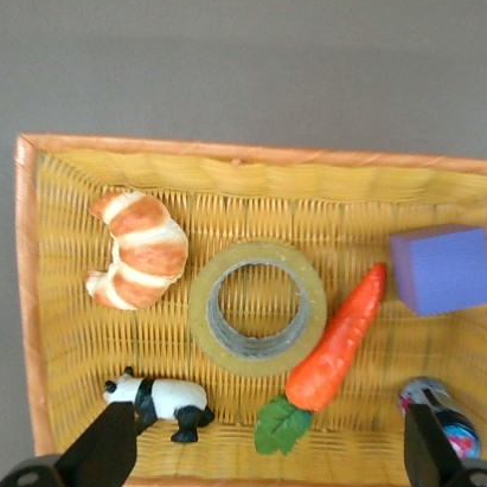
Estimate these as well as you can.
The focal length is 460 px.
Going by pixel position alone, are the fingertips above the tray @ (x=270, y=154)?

no

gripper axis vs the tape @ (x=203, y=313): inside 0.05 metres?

no

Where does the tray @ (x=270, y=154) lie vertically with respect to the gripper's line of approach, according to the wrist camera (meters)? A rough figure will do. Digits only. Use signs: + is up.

+0.12

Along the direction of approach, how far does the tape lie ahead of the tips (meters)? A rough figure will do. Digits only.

0.20

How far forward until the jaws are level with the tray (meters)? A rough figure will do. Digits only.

0.19

